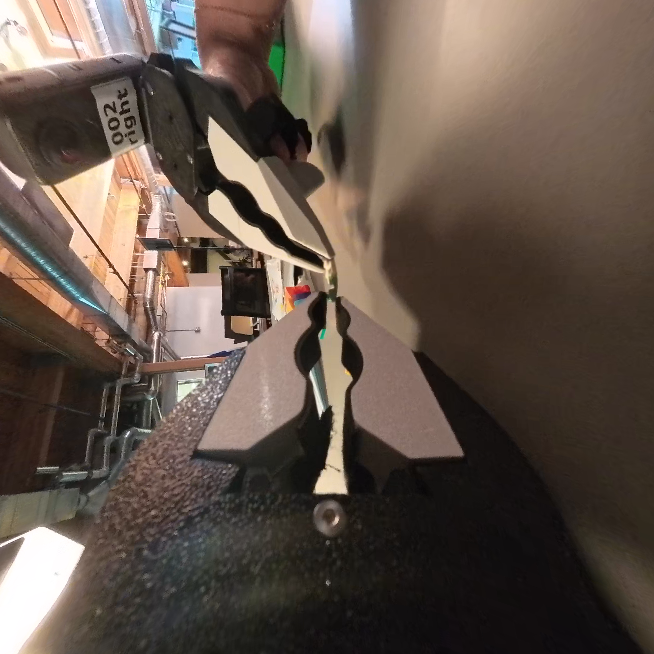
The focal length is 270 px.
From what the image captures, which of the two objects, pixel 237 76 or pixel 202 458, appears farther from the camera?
pixel 237 76

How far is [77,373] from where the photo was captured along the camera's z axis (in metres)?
4.12

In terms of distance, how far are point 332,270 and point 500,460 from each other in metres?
0.12

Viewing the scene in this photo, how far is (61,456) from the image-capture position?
364.8 centimetres

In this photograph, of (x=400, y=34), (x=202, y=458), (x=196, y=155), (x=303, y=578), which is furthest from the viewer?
(x=196, y=155)

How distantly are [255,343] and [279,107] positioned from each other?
152 millimetres

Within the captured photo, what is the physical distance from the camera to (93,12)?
379.5 centimetres

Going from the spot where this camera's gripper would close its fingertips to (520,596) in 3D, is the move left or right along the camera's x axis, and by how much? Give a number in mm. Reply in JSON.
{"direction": "right", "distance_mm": 29}

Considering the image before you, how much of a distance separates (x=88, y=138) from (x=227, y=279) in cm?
217.1

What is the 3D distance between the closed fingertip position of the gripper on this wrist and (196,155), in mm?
128

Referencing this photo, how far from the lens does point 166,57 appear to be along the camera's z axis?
159mm

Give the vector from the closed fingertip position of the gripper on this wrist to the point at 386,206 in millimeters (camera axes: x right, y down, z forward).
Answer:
(29, -44, -19)

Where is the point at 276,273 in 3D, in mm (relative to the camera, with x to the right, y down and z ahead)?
(-100, -106, 536)

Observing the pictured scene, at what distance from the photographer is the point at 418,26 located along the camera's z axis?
0.10m

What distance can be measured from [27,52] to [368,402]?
5971 millimetres

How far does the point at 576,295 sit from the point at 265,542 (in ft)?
0.26

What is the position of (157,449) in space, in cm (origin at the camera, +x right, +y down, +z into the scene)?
(-4.0, 2.9, 6.4)

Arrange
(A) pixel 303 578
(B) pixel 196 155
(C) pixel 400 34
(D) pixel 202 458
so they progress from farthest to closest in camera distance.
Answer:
1. (B) pixel 196 155
2. (C) pixel 400 34
3. (D) pixel 202 458
4. (A) pixel 303 578

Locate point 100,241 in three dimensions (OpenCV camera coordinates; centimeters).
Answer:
(-381.4, -144.0, 463.0)

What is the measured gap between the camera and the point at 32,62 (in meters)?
3.44

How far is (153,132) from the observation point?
0.19m

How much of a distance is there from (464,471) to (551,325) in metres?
0.04

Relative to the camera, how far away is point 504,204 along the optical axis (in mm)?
74

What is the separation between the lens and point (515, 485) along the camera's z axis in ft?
0.19

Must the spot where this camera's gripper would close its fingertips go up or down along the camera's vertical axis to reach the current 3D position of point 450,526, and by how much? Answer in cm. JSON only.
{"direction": "down", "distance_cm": 5.0}

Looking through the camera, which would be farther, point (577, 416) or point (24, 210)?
point (24, 210)

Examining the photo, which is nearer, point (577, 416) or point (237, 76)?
point (577, 416)
